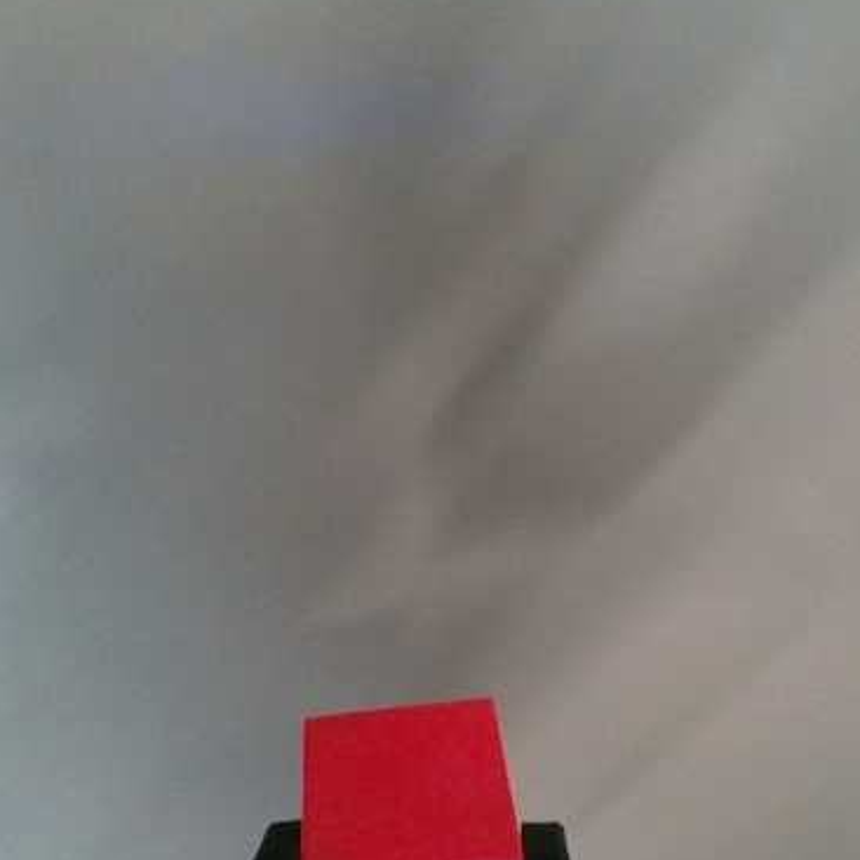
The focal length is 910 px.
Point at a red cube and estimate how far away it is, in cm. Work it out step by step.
Pixel: (405, 835)
Opposite edges: (301, 858), (518, 835)
Size in the image = √((518 - 301)² + (858 - 835)²) = 218 px
Real size ≈ 3.5 cm
Distance from the camera = focal length · real size / size in the image = 910 · 3.5 / 218 = 14.6 cm
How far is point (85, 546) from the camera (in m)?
0.209
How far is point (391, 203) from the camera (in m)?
0.172
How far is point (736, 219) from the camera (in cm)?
18.5
